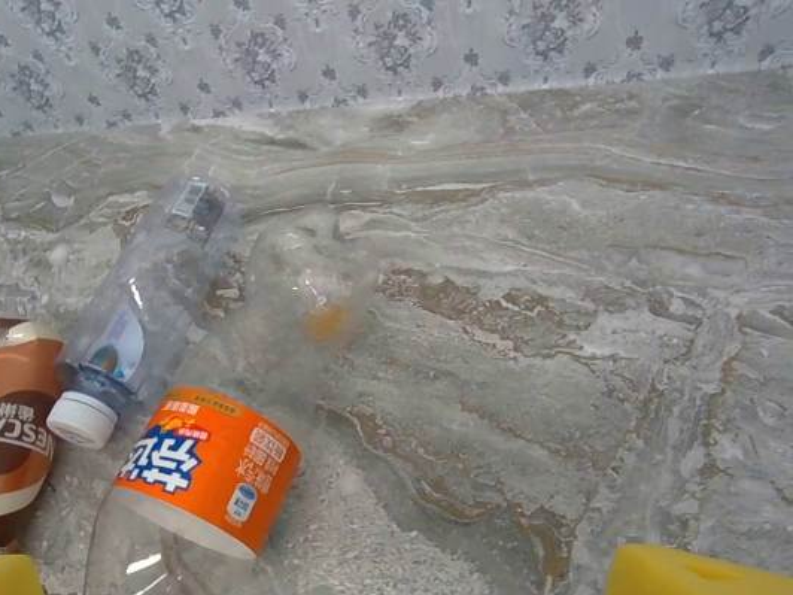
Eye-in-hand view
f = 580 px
Prompt: Which of the gripper's sides, left or right, faces the orange-labelled bottle at pixel (x=204, y=470) from the wrist camera's view?
A) left
B) right
Response: A)

Prompt: Should a stitched panorama frame go on the left or right edge to reveal more space on the orange-labelled bottle at pixel (x=204, y=470)'s side of the gripper?
A) right
B) left
Response: B)

